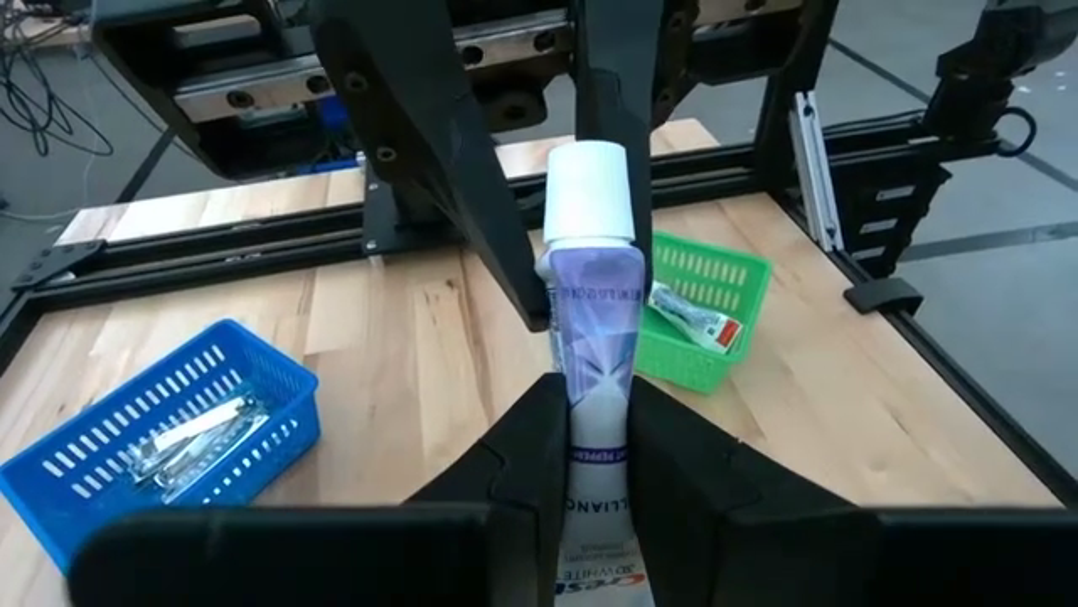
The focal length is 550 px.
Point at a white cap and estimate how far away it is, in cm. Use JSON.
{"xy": [590, 203], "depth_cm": 9.4}
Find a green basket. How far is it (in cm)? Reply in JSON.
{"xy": [716, 277], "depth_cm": 44.1}
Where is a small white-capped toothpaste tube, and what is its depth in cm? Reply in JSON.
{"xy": [590, 267], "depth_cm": 9.0}
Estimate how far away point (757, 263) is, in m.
0.42
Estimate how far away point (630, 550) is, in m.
0.09
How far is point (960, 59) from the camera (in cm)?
56.9
